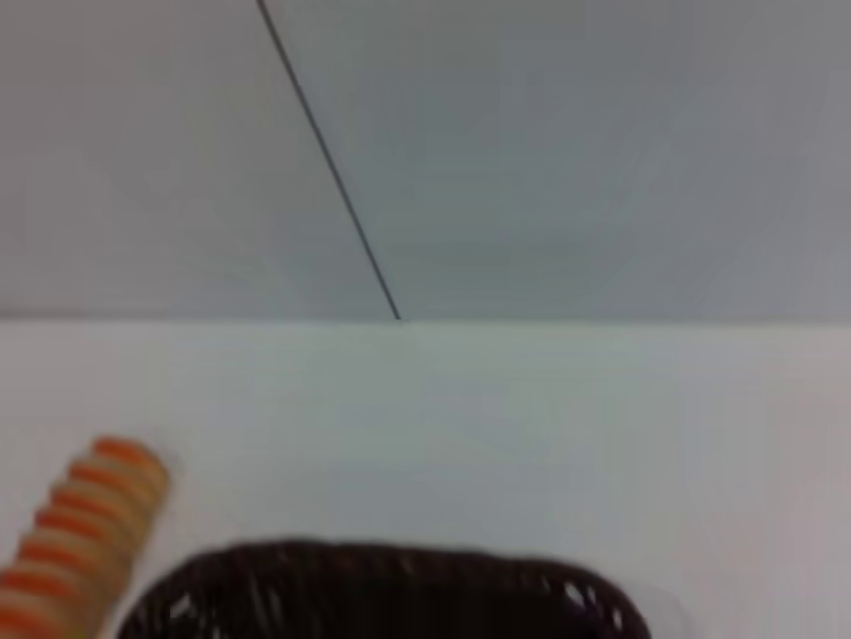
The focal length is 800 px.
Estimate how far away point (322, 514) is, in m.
0.428
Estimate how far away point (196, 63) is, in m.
0.373
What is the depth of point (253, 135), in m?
0.402
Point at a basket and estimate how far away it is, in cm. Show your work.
Location: (285, 589)
Edge pixels: (152, 589), (618, 589)
Apparent size = 618 - 152 = 466 px
Physical size ≈ 17.3 cm
Depth = focal length · physical size / apparent size = 800 · 17.3 / 466 = 29.7 cm
